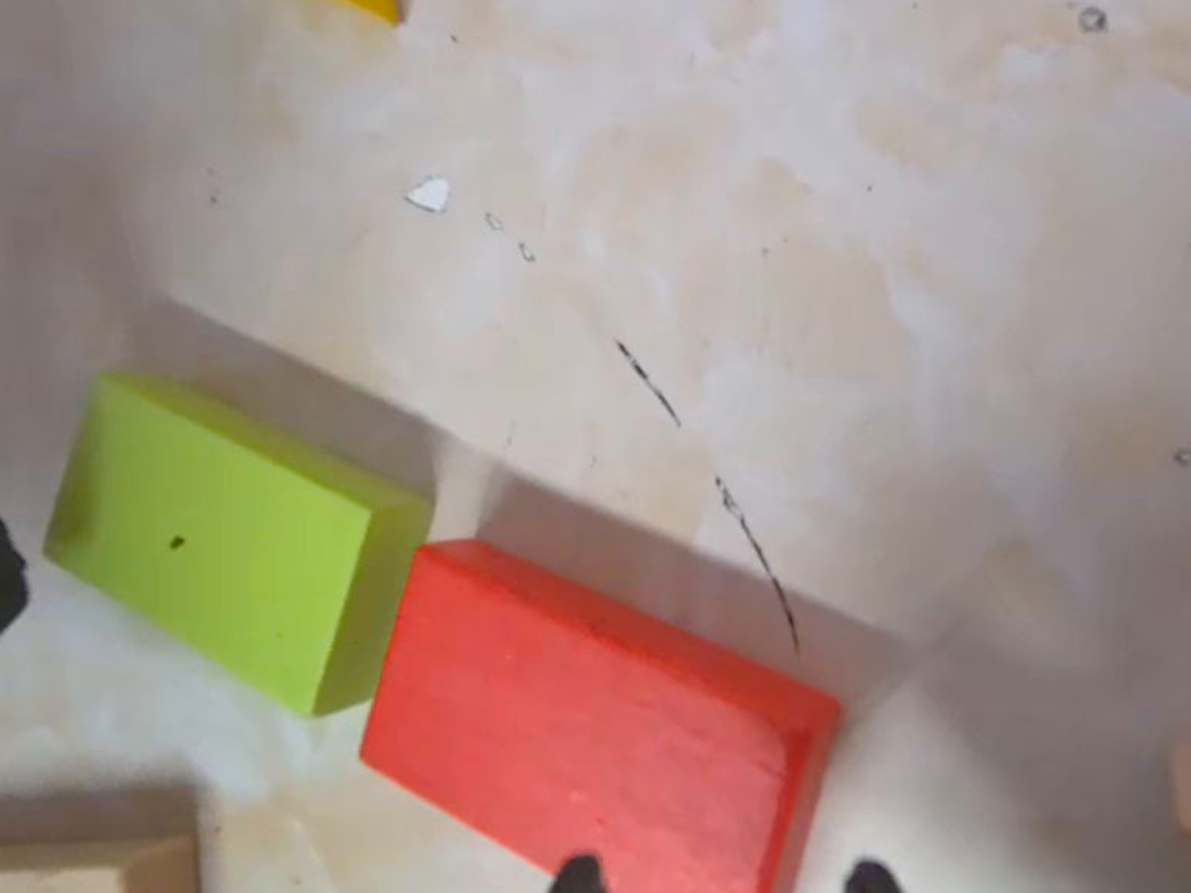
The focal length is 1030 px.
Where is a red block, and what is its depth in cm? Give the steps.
Pixel: (560, 718)
Edges: (389, 655), (800, 844)
Size in the image = √((800 − 389)² + (844 − 655)²) = 452 px
Physical size ≈ 5.9 cm
Depth = focal length × physical size / size in the image = 1030 × 5.9 / 452 = 13.4 cm
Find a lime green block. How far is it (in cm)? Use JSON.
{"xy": [214, 520], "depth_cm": 15.8}
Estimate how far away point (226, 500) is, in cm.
15.7
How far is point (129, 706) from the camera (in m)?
0.180
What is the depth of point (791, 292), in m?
0.143
